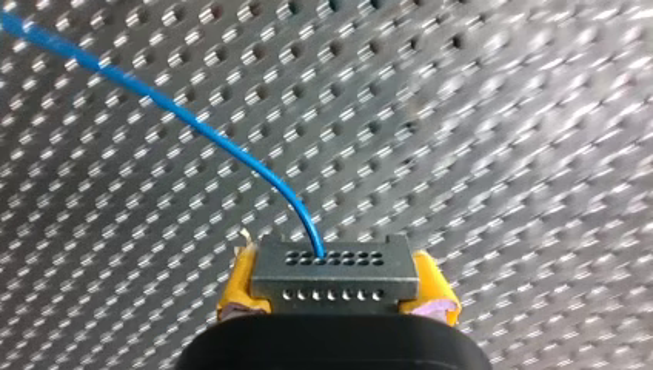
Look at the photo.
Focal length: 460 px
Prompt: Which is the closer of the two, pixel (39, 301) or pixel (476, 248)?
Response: Pixel (476, 248)

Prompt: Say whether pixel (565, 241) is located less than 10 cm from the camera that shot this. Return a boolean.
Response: False

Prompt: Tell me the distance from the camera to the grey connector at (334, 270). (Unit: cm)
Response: 12 cm

